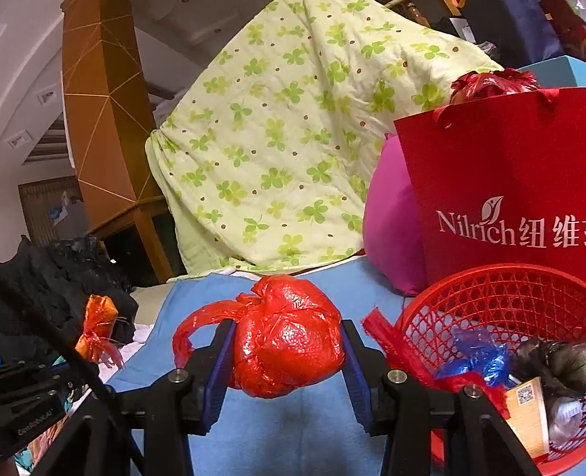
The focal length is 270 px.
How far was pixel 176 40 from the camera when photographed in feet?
7.779

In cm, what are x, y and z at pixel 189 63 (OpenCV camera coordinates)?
(-139.3, -243.9, 290.0)

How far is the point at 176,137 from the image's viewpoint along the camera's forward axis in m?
1.165

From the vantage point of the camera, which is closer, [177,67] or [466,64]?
[466,64]

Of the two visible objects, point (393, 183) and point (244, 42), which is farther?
point (244, 42)

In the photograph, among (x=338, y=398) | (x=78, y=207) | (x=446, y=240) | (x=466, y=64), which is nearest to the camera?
(x=338, y=398)

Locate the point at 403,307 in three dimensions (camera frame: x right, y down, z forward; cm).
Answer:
(21.6, 13.3, 47.4)

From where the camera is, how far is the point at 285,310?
0.112 metres

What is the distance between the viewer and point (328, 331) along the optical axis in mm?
106

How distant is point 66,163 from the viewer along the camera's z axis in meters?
3.327

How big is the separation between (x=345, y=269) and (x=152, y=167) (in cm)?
105.1

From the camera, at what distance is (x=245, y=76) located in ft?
3.513

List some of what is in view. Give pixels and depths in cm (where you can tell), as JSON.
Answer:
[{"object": "red paper bag", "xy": [519, 191]}, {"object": "red basket", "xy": [510, 295], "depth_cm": 22.6}]

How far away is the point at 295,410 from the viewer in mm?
313

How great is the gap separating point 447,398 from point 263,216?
1057 mm

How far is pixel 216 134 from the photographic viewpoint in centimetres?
113.8

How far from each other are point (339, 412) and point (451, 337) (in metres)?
0.170

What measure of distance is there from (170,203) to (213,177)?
0.880 ft
